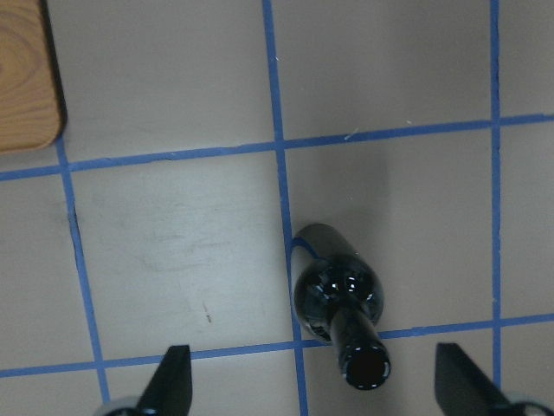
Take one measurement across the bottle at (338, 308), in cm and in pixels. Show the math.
True size: about 6.3 cm
Edge pixels: (310, 331), (377, 278)
Apparent size = sqrt((377 - 310)^2 + (331 - 278)^2) = 85 px
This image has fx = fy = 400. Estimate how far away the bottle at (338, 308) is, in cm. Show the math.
Depth = focal length * true size / apparent size = 400 * 6.3 / 85 = 29.6 cm
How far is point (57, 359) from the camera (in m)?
0.450
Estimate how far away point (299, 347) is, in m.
0.453
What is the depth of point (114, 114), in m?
0.399
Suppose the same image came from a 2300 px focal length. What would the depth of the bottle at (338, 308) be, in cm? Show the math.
Depth = focal length * true size / apparent size = 2300 * 6.3 / 85 = 170.5 cm
